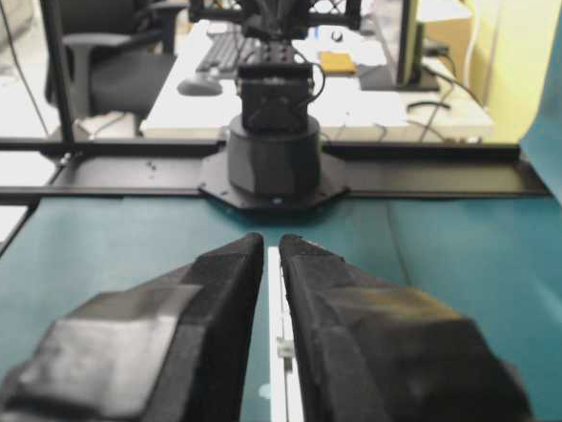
Q1. Which object has the greater depth, pixel (511, 38) or pixel (74, 282)?
A1. pixel (511, 38)

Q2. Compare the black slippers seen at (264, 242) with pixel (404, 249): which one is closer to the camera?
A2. not found

Q3. the depth at the rail seen at (278, 387)? Measure in millimeters.
A3. 511

